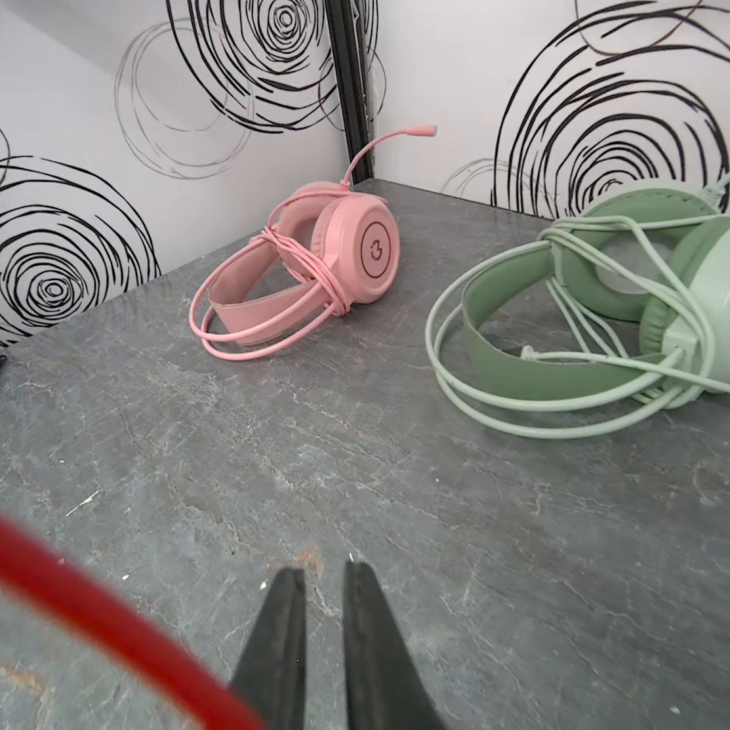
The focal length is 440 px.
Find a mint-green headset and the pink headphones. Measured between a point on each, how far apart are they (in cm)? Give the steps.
Mint-green headset: at (713, 310), depth ≈ 24.2 cm
Pink headphones: at (346, 266), depth ≈ 40.6 cm
Difference in the image plane ≈ 19.9 cm
Depth difference = 40.6 - 24.2 = 16.4 cm
Straight-line distance = √(difference in the image plane² + depth difference²) = √(19.9² + 16.4²) = 25.8 cm
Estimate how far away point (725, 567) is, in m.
0.215
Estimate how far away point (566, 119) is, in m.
0.509
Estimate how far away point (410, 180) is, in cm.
75.4
